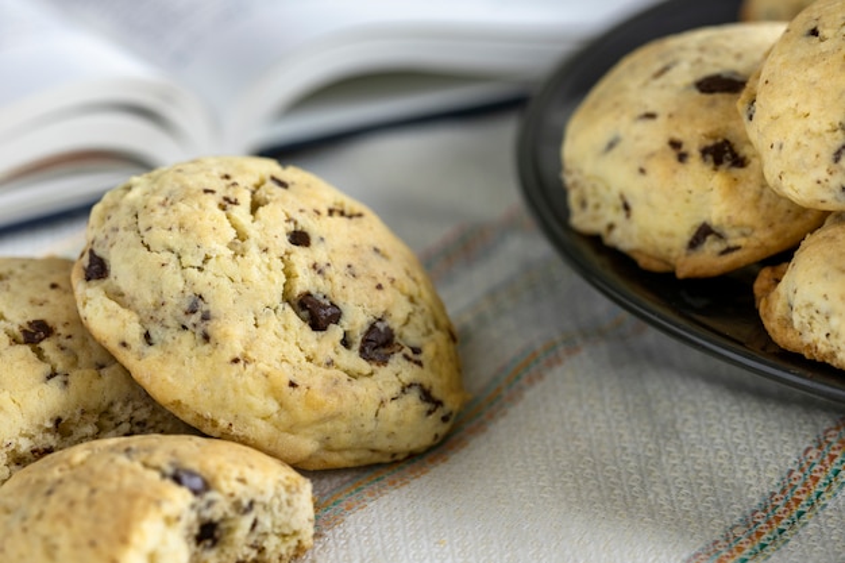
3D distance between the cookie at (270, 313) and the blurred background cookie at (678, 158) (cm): 8.9
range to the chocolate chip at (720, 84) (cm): 33.0
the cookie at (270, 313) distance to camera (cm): 30.2
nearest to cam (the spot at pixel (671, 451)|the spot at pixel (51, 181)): spot at pixel (671, 451)
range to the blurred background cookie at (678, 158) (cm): 32.4
